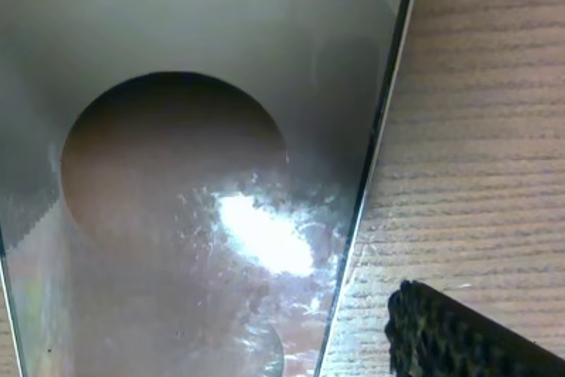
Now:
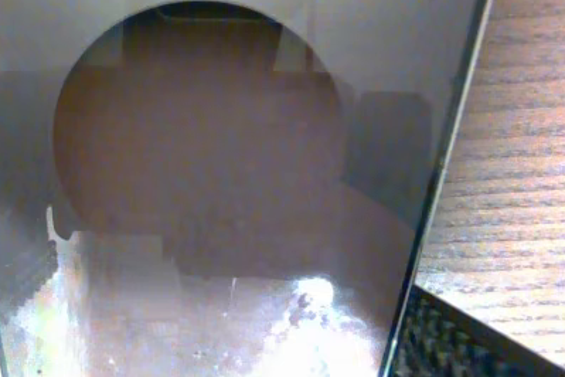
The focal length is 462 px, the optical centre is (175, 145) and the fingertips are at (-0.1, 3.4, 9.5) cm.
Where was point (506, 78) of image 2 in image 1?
[411, 119]
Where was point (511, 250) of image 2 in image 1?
[420, 248]
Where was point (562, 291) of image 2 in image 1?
[459, 280]
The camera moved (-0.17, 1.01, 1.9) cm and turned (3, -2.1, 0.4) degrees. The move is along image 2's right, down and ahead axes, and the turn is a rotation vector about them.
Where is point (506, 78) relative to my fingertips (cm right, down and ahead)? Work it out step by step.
Same point in image 1: (411, 119)
Lens distortion: small
Without the rotation = (411, 119) rotated by (-3, 2.1, -0.4) degrees = (432, 141)
Parallax in x = 432 − 506 = -74 px
Pixels from centre = 432 − 175 = 257 px
Depth = (focal length × move right − pixels from centre × move ahead) / parallax = (462 × (-0.17) − 257 × 1.9) / (-74) = (-78.54 − 488.3) / (-74) = -566.84 / (-74) = 7.7 cm
Right of the camera = (x − centre x) × depth / focal length = (506 − 175) × 7.7 / 462 = 5.5 cm
Down from the camera = (y − centre y) × depth / focal length = (78 − 145) × 7.7 / 462 = -1.1 cm
Offset = (right, down, depth) − fingertips = (5.5, -1.1, 7.7) − (-0.1, 3.4, 9.5) = (5.6, -4.5, -1.8) cm
If I closed now, would that point be between the fingertips? no
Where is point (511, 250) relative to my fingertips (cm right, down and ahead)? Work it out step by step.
Same point in image 1: (420, 248)
Lens distortion: small
Without the rotation = (420, 248) rotated by (-3, 2.1, -0.4) degrees = (446, 274)
Parallax in x = 446 − 511 = -65 px
Pixels from centre = 446 − 175 = 271 px
Depth = (focal length × move right − pixels from centre × move ahead) / parallax = (462 × (-0.17) − 271 × 1.9) / (-65) = (-78.54 − 514.9) / (-65) = -593.44 / (-65) = 9.1 cm
Right of the camera ≈ 6.8 cm
Down from the camera ≈ 2.1 cm
Offset = (right, down, depth) − fingertips = (6.8, 2.1, 9.1) − (-0.1, 3.4, 9.5) = (6.9, -1.3, -0.4) cm
If I closed now, would that point be between the fingertips? no
